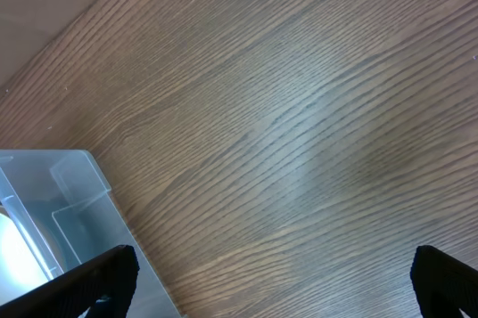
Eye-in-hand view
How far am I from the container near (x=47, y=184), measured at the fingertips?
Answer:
358 mm
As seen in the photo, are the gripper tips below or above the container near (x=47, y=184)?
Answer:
below
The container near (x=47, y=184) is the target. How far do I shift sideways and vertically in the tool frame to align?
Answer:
left 265 mm / down 100 mm
